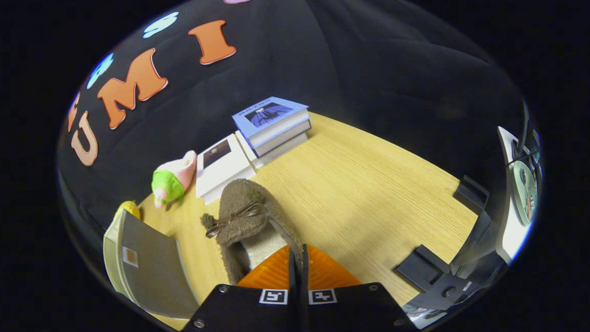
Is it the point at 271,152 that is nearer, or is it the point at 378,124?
the point at 271,152

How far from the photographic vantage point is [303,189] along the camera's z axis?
30.2 centimetres

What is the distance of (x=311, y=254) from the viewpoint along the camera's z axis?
4.54 inches

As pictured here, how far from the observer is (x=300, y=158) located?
0.38 meters

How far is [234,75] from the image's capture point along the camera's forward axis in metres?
0.59

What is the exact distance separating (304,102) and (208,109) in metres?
0.46

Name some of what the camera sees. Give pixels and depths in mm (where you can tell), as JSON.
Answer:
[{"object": "wooden table", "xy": [366, 190], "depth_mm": 257}, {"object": "storage box", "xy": [144, 265]}, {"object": "white book", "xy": [220, 165], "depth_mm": 417}, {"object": "slipper", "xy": [247, 218]}]

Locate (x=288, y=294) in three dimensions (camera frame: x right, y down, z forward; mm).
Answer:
(-4, 74, 60)

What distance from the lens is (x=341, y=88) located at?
0.80 metres

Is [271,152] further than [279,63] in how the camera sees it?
No

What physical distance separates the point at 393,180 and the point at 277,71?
70.9cm

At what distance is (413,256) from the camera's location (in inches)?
5.28

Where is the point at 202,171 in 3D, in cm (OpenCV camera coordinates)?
(-26.4, 1.5, 42.2)

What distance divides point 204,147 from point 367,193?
70.3 cm

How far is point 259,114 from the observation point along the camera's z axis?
0.43m

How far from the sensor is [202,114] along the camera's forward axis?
1.992 feet

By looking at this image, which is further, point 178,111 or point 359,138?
point 178,111
